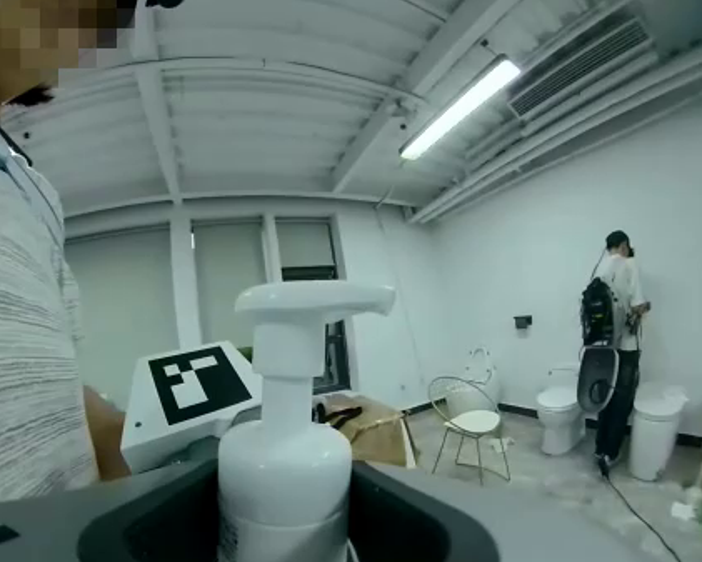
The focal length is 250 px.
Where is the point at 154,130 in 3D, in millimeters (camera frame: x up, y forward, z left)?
(1127, 1321, 1250)

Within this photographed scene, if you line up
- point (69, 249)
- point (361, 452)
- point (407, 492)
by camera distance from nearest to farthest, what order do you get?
1. point (407, 492)
2. point (361, 452)
3. point (69, 249)

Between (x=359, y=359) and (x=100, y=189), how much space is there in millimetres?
3335

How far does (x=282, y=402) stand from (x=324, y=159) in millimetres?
2806

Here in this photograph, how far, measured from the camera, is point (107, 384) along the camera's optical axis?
1578mm

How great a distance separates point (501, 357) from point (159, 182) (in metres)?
4.15

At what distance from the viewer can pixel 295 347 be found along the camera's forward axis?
6.0cm

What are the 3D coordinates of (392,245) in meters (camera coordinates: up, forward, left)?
(0.457, 3.384, -0.543)

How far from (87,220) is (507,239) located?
179.28 inches

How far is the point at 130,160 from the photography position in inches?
64.67

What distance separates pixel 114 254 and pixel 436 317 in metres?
4.00

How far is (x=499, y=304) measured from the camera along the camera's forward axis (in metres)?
2.87

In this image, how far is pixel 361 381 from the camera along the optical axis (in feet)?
8.94

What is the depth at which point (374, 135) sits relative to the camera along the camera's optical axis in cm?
209.3

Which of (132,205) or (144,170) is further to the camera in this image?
(132,205)

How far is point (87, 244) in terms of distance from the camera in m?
1.82

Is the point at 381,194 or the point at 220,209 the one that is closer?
the point at 220,209

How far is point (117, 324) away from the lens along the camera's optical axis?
5.923 feet

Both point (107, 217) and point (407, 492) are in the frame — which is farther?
point (107, 217)

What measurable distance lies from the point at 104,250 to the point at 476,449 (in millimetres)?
4171

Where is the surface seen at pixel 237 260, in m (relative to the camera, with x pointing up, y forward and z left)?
(0.253, 2.553, 1.208)

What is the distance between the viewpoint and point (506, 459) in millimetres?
1598

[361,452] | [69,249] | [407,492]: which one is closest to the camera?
[407,492]
